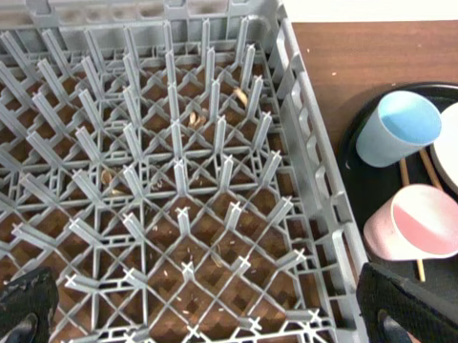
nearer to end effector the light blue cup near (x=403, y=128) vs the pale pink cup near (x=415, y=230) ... the pale pink cup
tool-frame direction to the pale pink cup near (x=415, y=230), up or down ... down
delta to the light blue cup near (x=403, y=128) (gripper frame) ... right 247 mm / down 50 mm / forward 308 mm
